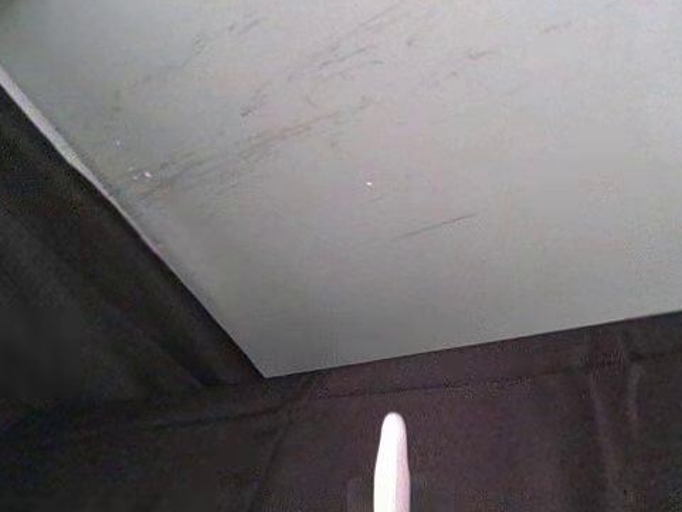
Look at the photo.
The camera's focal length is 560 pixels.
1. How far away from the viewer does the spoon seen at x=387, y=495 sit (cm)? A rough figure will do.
14 centimeters
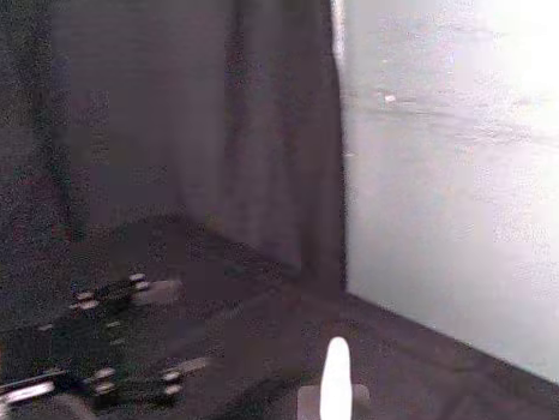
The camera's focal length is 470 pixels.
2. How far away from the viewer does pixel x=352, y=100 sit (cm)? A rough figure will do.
84 centimeters
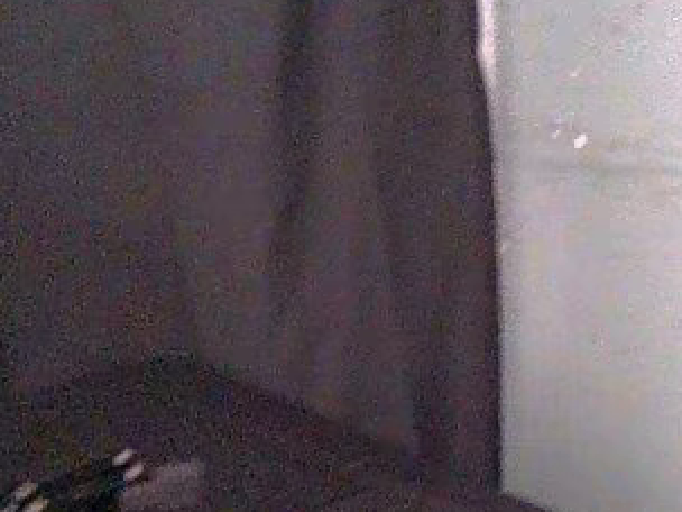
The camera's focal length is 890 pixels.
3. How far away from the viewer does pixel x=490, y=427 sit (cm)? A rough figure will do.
91 centimeters
